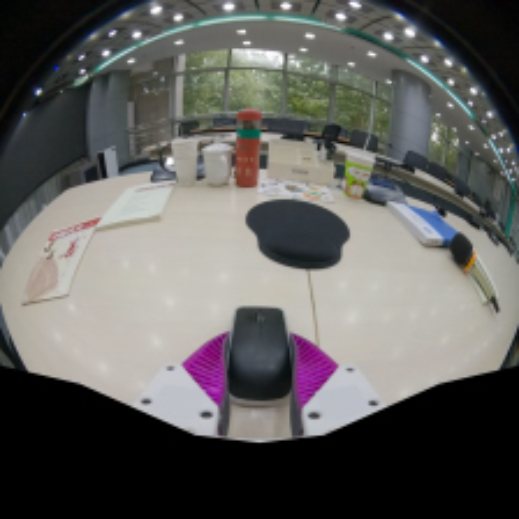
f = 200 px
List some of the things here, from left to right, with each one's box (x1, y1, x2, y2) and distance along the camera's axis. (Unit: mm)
1. red and white booklet: [97, 181, 176, 229]; 437 mm
2. white lidded mug: [171, 139, 199, 188]; 479 mm
3. white paper cup: [171, 139, 199, 158]; 462 mm
4. white paper cup: [174, 155, 197, 188]; 506 mm
5. white lidded mug: [202, 144, 232, 185]; 485 mm
6. red bottle: [236, 109, 262, 188]; 434 mm
7. black mouse pad: [246, 199, 350, 269]; 347 mm
8. colorful sticker sheet: [257, 178, 334, 204]; 556 mm
9. beige box: [266, 139, 336, 185]; 612 mm

